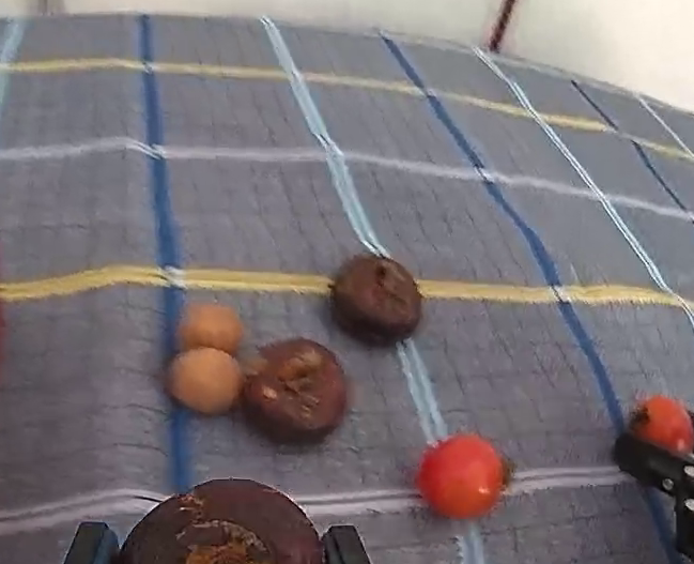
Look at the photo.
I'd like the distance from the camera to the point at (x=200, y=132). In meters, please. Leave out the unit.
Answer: 0.381
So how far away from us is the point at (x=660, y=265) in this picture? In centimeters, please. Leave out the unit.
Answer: 42.0
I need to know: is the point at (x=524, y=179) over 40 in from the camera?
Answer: no
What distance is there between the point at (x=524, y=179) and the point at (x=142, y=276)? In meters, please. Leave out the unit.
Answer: 0.276
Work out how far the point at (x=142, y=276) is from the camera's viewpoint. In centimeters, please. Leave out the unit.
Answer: 28.0
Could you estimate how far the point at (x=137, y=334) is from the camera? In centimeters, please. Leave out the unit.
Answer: 25.5
